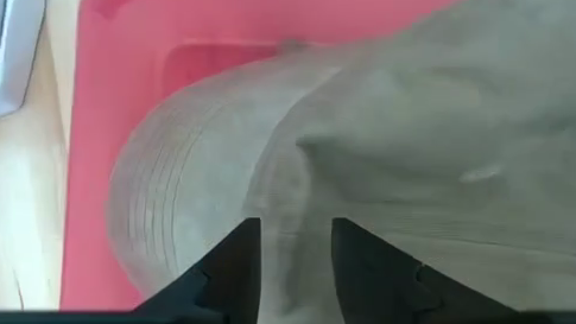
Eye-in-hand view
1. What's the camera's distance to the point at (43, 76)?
21.4 cm
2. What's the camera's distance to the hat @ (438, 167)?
11.5 cm
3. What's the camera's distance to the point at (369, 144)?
11.0 cm
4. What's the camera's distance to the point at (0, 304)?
21.0 cm
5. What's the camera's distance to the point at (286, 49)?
21.0 cm
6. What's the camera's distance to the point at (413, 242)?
11.6 cm
